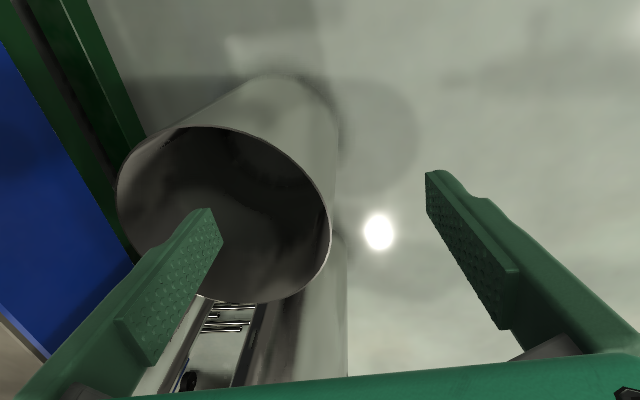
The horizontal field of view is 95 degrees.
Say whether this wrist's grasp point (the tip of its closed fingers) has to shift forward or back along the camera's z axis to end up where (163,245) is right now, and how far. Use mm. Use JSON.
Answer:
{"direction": "back", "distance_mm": 28}

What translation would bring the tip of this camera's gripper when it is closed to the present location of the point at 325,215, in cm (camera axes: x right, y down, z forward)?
(1.1, 2.1, 35.3)

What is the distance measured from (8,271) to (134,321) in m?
0.426

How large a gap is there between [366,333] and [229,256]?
707 mm

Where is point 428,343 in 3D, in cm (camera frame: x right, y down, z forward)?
(37.9, 50.1, 102.7)

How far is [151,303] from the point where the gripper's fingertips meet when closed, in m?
0.079

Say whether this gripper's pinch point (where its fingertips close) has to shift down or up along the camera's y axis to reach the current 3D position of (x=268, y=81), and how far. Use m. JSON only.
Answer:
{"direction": "up", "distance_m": 0.219}

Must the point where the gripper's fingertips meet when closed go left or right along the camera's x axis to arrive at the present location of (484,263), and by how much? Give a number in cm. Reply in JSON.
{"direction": "right", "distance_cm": 4.9}

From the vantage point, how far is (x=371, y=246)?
830 millimetres

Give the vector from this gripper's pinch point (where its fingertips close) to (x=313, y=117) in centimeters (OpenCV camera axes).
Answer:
(-0.9, -13.7, 32.5)

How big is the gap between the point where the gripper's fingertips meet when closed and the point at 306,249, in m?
0.346

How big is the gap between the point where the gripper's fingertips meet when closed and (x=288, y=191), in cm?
58.7

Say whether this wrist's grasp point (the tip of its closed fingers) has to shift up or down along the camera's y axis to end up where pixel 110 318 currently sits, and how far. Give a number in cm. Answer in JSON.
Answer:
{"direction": "down", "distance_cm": 2.9}

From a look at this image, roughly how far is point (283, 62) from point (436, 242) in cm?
59.6

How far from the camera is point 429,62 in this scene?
585mm

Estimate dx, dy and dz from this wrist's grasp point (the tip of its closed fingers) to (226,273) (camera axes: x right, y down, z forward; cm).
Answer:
(-15.1, 11.5, 33.4)

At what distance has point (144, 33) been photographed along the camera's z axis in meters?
0.597

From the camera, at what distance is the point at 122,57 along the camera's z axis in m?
0.624

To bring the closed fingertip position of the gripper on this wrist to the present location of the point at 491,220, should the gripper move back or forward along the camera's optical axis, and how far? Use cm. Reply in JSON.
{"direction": "back", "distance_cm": 5.4}

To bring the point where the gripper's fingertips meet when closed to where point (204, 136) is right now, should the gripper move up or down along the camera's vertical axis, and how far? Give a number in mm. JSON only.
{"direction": "up", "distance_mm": 130}
